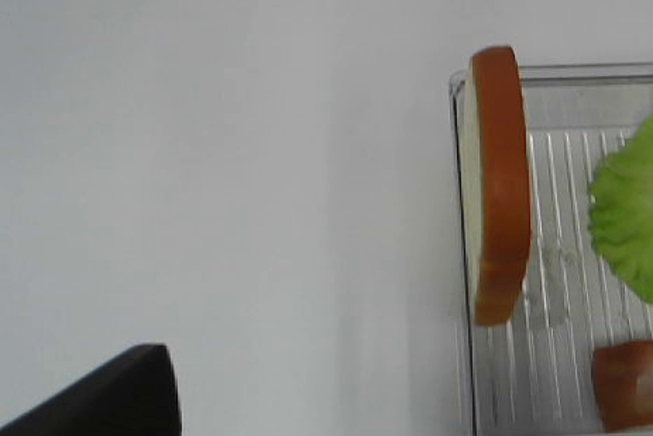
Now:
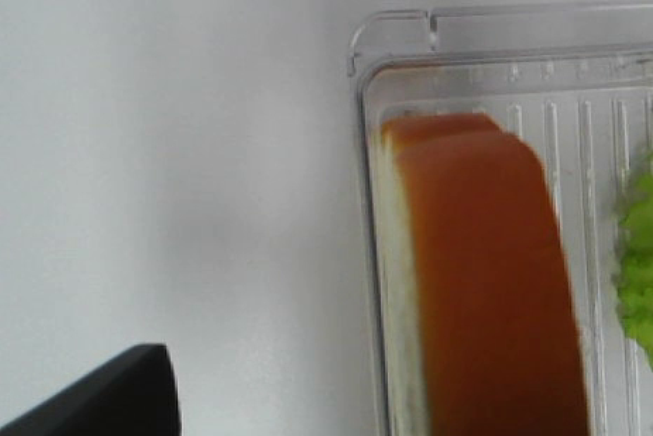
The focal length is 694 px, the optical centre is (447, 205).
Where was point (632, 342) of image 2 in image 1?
[600, 258]
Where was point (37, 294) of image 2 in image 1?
[289, 216]
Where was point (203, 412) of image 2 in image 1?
[363, 282]
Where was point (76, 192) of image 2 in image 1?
[313, 170]
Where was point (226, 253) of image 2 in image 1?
[380, 202]
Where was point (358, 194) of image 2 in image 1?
[447, 176]
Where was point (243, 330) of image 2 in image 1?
[386, 241]
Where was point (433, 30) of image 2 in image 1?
hidden
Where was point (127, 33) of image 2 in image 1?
[343, 102]
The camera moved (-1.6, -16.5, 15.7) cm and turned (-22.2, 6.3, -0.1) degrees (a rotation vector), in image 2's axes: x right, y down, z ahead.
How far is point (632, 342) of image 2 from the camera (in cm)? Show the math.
In image 1: (600, 258)
Lens distortion: small
Corrected for the turn = (600, 258) rotated by (22.2, -6.3, 0.1) degrees = (526, -17)
Shift in y = -17 - 342 = -359 px
Pixels from centre = -17 - 205 = -222 px
Depth = (focal length * move down - pixels from centre * move ahead) / shift = (694 * (-16.5) - (-222) * 15.7) / (-359) = (-11451 - (-3485.4)) / (-359) = -7965.6 / (-359) = 22.2 cm
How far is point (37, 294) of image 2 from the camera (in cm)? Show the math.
In image 1: (289, 216)
Lens distortion: small
Corrected for the turn = (289, 216) rotated by (22.2, -6.3, 0.1) degrees = (190, -71)
Shift in y = -71 - 294 = -365 px
Pixels from centre = -71 - 205 = -276 px
Depth = (focal length * move down - pixels from centre * move ahead) / shift = (694 * (-16.5) - (-276) * 15.7) / (-365) = (-11451 - (-4333.2)) / (-365) = -7117.8 / (-365) = 19.5 cm
